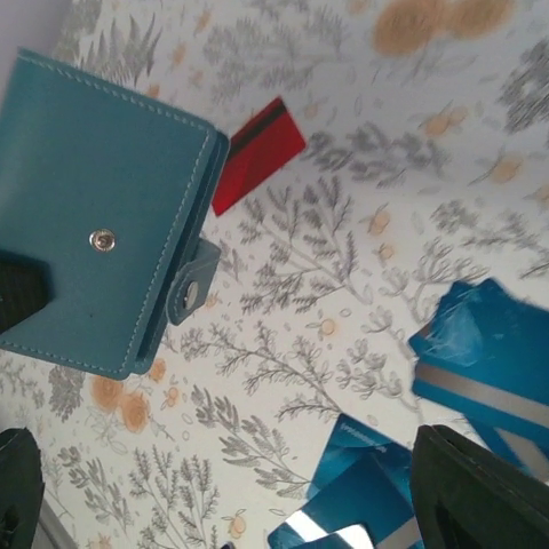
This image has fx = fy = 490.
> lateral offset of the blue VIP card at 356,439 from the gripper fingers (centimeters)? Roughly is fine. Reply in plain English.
About 7 centimetres right.
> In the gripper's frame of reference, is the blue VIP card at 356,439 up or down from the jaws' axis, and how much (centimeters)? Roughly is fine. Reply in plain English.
Move the gripper 12 centimetres down.
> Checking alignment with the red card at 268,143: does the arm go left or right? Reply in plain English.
The answer is right.
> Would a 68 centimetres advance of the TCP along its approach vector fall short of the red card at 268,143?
no
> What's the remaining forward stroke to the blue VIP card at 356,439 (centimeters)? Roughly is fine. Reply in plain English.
Around 13 centimetres to go.
